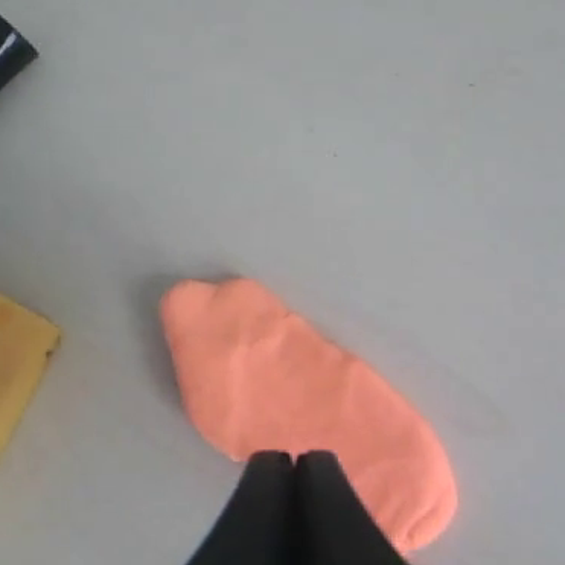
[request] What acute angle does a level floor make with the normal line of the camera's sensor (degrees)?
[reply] 65
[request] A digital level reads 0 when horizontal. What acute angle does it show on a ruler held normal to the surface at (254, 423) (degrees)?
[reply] 83
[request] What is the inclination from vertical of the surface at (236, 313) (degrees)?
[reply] 72
